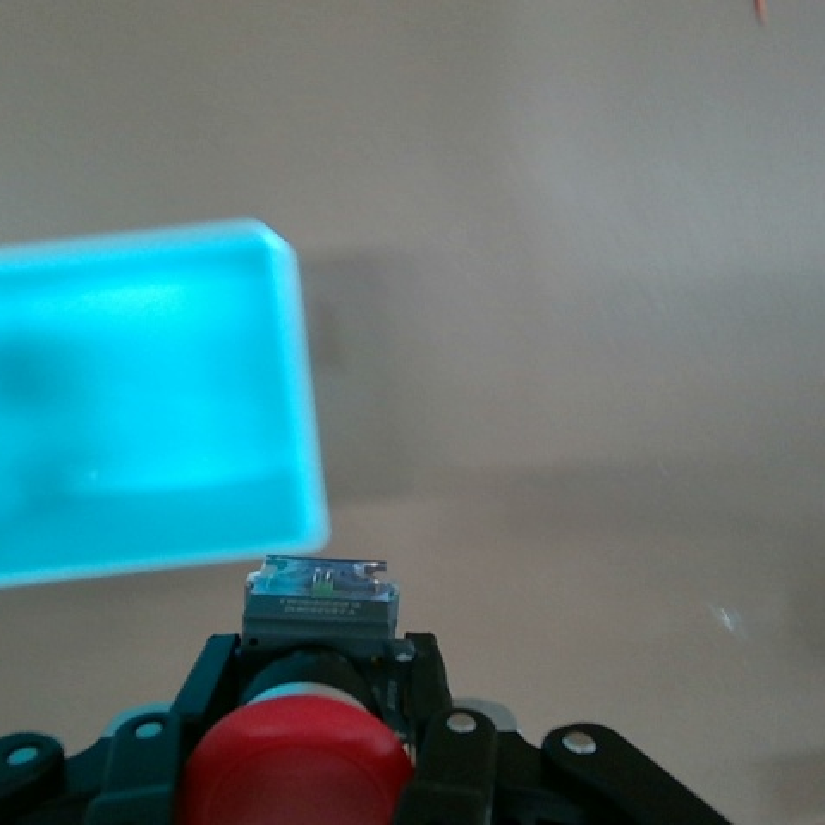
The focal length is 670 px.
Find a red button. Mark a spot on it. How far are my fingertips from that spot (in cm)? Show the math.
Where the fingertips would meet: at (322, 671), depth ≈ 16.4 cm
Red button: at (293, 760), depth ≈ 10.6 cm
Forward = object depth - fingertip depth = 10.6 - 16.4 = -5.8 cm
Right of the fingertips ≈ -0.1 cm
Down from the fingertips ≈ -0.8 cm
Distance = √(forward² + right² + down²) = √((-5.8)² + (-0.1)² + (-0.8)²) = 5.9 cm
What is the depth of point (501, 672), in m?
0.33
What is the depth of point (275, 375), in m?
0.30
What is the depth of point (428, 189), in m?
0.28
